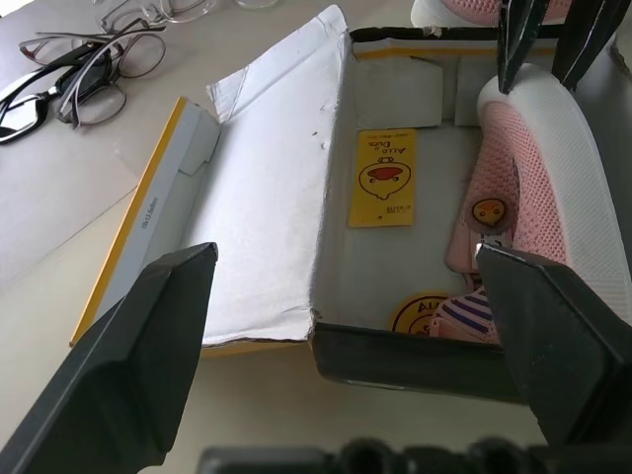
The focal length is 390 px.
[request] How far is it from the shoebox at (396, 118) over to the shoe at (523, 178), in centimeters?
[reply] 9.9 centimeters
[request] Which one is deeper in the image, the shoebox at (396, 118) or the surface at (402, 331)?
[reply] The shoebox at (396, 118)
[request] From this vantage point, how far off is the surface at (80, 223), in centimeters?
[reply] 26.9 centimeters
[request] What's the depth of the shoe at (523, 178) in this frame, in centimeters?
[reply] 18.4 centimeters
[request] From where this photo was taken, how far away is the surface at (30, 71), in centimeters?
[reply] 37.7 centimeters
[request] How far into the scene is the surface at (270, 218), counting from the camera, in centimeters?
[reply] 18.4 centimeters
